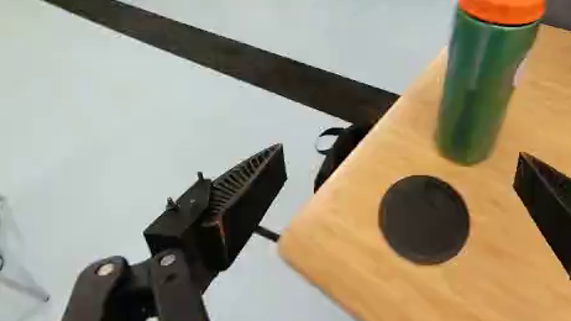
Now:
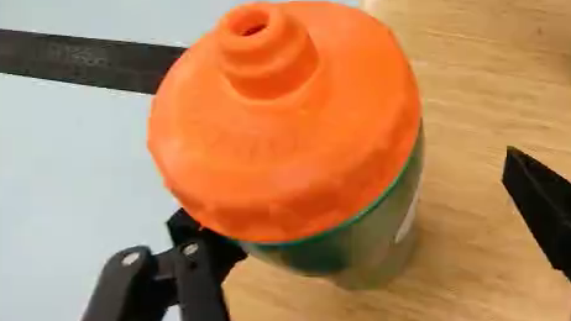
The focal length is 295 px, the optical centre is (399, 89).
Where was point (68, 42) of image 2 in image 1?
[199, 33]
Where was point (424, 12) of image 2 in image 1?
hidden
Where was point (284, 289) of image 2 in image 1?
[408, 155]
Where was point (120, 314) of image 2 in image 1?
on the gripper
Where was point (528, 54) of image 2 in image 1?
out of view
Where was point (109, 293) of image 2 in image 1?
on the gripper
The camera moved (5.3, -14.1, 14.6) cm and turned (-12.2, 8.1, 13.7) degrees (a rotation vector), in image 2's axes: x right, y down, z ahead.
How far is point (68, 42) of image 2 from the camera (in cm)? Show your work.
Same point in image 1: (199, 33)
Lens distortion: too large to triangulate
Estimated depth: about 139.7 cm
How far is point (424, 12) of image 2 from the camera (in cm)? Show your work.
Same point in image 1: hidden, so can't triangulate
Estimated depth: about 39.6 cm
